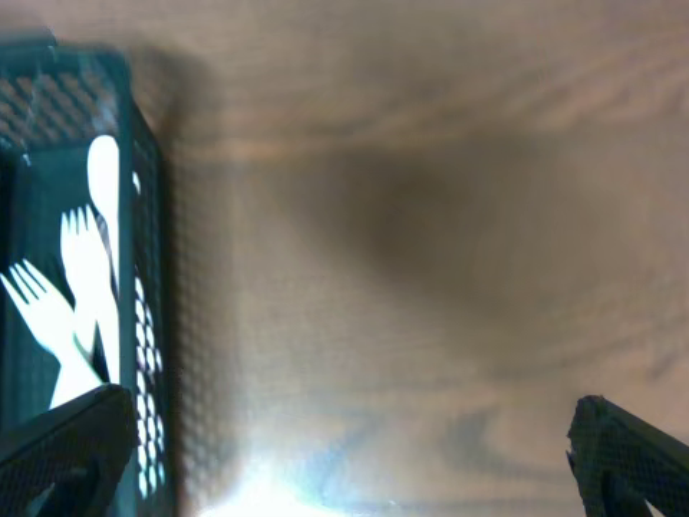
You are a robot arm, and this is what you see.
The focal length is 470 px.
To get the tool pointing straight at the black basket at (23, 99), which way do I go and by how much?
It needs 190 millimetres left and 43 millimetres up.

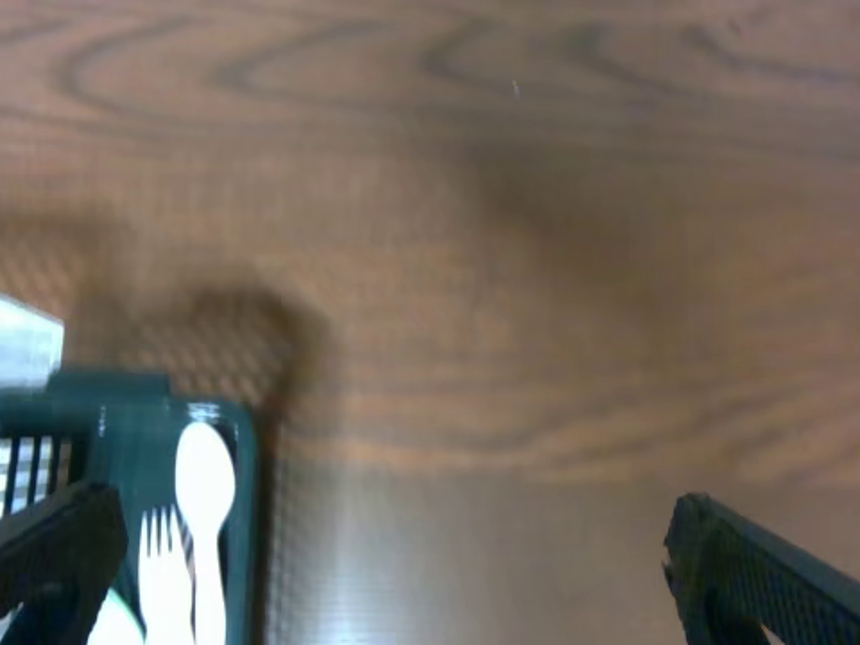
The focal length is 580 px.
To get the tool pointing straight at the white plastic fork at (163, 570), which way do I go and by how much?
It needs 119 millimetres left and 173 millimetres down.

